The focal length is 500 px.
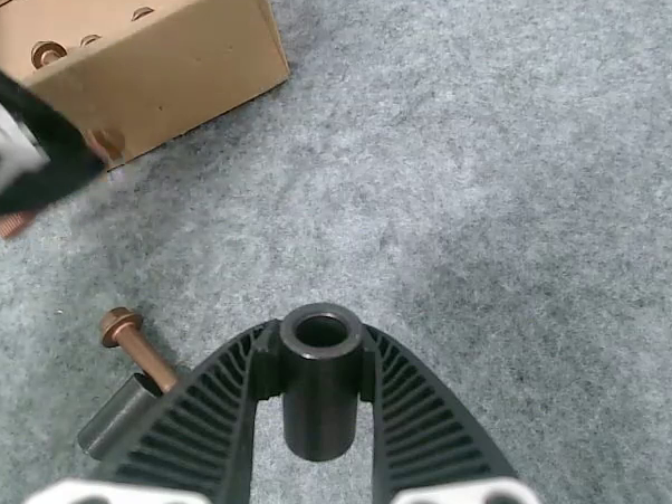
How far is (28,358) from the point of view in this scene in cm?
25.1

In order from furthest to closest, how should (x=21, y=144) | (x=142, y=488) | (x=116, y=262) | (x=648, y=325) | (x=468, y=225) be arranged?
(x=116, y=262), (x=468, y=225), (x=648, y=325), (x=21, y=144), (x=142, y=488)

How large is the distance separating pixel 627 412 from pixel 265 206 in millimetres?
182

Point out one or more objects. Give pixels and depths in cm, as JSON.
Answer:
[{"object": "black sleeve", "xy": [319, 392], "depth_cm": 10.7}]

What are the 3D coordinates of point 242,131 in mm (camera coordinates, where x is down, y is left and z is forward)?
(-66, 51, 278)

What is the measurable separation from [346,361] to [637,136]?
0.655 feet

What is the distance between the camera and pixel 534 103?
246mm

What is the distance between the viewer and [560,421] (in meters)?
0.192

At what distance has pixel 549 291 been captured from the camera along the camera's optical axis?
211 mm

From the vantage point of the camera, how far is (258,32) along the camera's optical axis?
0.245m

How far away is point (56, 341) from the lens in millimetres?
251

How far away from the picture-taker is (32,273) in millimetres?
270

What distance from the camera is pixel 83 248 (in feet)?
0.883

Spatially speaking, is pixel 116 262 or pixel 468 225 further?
pixel 116 262

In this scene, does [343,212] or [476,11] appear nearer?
[343,212]

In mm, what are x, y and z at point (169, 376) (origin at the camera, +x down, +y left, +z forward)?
(54, 73, 223)

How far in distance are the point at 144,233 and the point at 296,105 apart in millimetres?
105

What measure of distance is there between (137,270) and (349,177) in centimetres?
11.7
